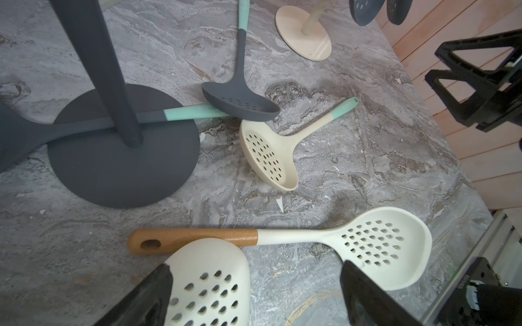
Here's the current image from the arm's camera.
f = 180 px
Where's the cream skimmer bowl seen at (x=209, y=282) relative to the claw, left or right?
left
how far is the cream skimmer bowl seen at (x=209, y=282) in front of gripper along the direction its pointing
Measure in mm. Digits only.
33
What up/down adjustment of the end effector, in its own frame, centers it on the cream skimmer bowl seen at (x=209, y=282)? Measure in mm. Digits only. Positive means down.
63
